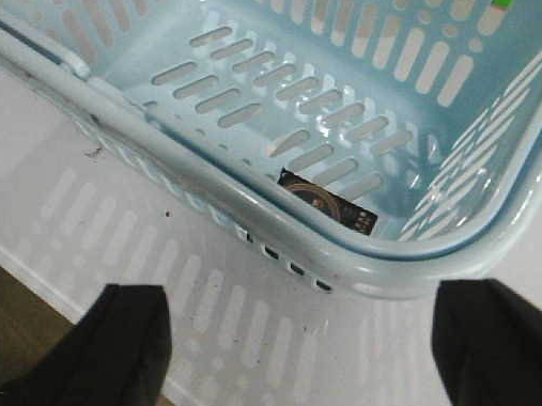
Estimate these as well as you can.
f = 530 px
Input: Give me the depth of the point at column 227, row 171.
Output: Somewhere near 19.4 centimetres.
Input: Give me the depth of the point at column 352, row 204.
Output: Somewhere near 35.8 centimetres.
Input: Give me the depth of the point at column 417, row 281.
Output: Somewhere near 18.0 centimetres.
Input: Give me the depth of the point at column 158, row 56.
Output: Somewhere near 43.3 centimetres.
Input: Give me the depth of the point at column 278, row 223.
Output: Somewhere near 18.6 centimetres.
